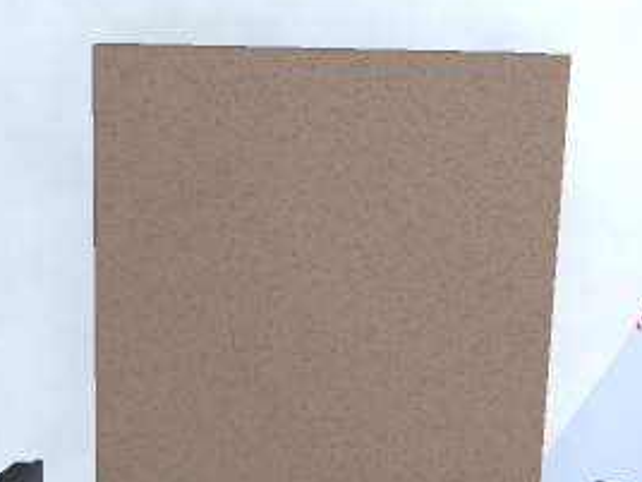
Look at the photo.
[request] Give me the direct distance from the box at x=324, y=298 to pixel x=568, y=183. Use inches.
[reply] 5.5 inches.
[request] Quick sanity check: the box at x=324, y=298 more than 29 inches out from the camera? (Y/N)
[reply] N.
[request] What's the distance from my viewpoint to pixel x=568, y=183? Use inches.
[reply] 20.4 inches.
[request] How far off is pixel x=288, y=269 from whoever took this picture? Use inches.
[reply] 17.4 inches.
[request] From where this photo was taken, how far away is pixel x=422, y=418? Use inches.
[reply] 18.0 inches.
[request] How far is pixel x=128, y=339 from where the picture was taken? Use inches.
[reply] 17.5 inches.
